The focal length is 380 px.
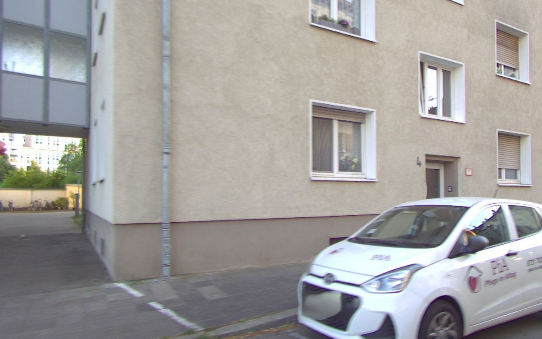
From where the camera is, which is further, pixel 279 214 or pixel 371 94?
pixel 371 94

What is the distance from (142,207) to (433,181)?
7.89 meters

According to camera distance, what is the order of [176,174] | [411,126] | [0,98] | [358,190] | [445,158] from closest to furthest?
[176,174] < [358,190] < [411,126] < [445,158] < [0,98]

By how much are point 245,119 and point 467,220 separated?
4.31 m

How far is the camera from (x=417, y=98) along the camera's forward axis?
9.28m

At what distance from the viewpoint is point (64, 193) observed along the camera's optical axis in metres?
43.9

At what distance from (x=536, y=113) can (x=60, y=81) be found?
14944 millimetres

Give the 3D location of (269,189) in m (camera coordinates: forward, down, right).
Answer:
(7.19, 0.38, -0.01)

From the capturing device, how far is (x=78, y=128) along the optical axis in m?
13.5

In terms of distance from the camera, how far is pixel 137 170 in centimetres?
610

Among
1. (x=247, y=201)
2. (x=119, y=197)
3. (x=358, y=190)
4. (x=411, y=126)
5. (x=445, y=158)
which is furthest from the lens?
(x=445, y=158)

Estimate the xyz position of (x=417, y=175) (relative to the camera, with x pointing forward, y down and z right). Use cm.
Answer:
(911, 14, 362)

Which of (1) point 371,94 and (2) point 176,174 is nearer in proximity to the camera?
(2) point 176,174

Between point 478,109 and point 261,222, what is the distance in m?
7.28

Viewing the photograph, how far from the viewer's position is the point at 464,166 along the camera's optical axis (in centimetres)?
995

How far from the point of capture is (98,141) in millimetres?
8333

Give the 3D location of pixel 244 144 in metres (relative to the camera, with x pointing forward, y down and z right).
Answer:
(6.98, -0.43, -0.48)

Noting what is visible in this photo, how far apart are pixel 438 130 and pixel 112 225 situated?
785 centimetres

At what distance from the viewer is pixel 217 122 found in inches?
267

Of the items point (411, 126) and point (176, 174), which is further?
point (411, 126)

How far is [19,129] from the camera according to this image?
13.4 meters

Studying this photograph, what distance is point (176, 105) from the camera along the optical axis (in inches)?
253

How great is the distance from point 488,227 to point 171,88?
5.05m
